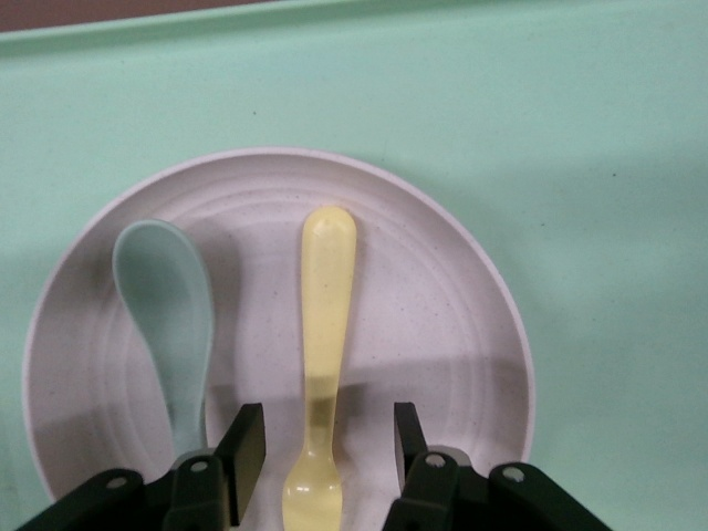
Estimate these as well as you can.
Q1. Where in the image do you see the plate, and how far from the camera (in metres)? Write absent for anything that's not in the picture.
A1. 443,288, 0.182 meters

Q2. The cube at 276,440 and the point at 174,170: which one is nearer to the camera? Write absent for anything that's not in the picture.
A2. absent

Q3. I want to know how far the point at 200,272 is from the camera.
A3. roughly 0.169 meters

